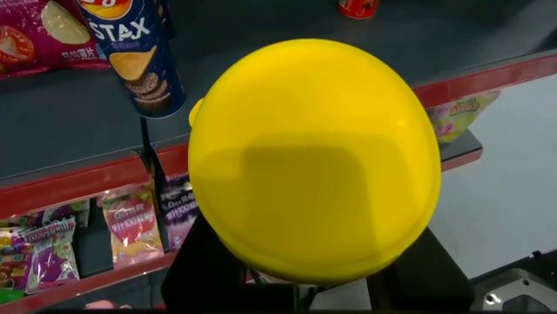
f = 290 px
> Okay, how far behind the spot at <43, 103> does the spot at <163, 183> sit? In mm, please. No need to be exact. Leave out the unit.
372
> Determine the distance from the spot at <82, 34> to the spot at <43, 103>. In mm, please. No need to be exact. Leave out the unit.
103
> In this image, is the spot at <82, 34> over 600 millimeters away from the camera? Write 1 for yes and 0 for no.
0
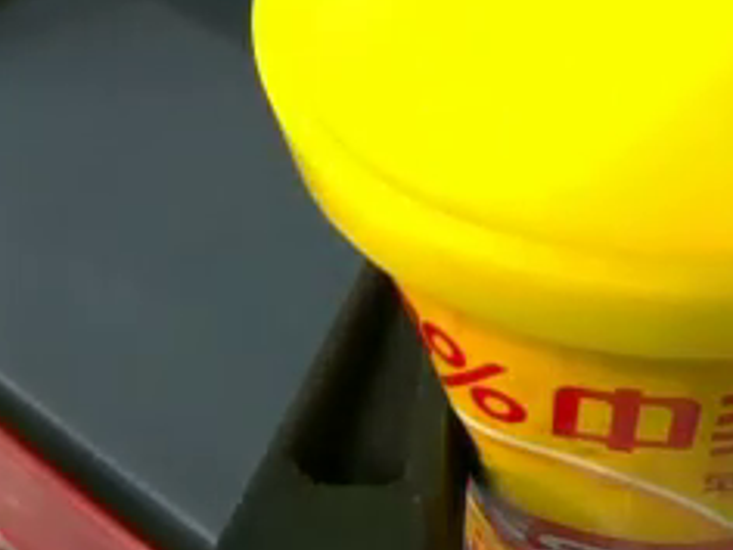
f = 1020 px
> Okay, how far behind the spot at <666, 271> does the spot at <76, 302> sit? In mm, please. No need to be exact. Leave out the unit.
265
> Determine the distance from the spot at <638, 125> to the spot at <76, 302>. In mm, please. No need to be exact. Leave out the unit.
279
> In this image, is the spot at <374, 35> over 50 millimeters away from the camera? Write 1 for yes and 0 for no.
1
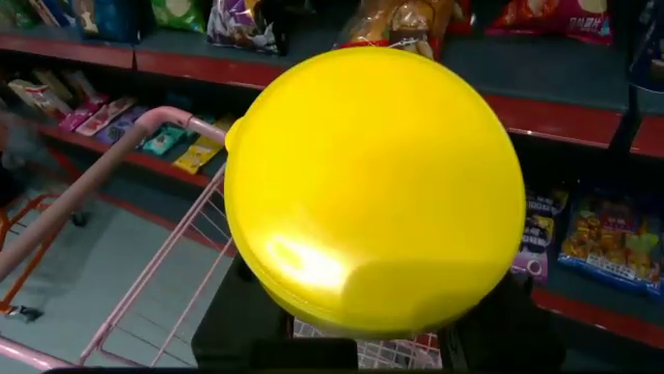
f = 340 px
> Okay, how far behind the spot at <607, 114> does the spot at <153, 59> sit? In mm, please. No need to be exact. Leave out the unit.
364
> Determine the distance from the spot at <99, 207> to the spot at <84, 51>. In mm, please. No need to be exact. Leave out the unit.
1450
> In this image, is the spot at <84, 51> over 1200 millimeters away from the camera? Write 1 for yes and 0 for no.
0
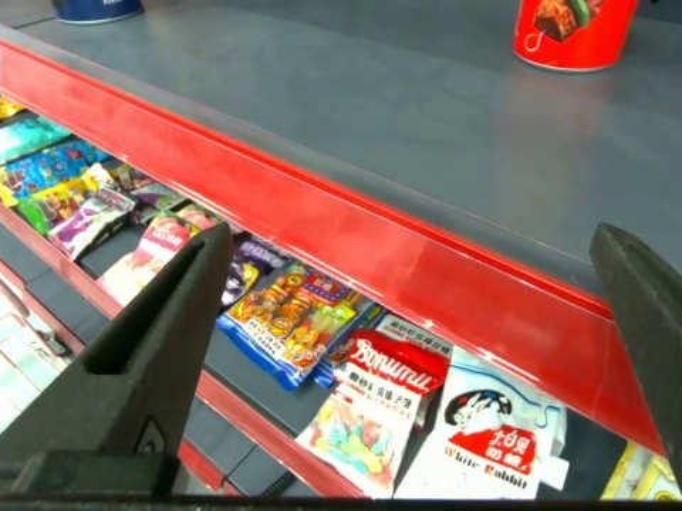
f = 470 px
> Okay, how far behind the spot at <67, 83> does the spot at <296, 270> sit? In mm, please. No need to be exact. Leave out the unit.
379
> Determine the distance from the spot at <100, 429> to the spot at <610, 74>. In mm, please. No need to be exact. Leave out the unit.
314
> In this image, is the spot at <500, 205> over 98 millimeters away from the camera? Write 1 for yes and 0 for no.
1
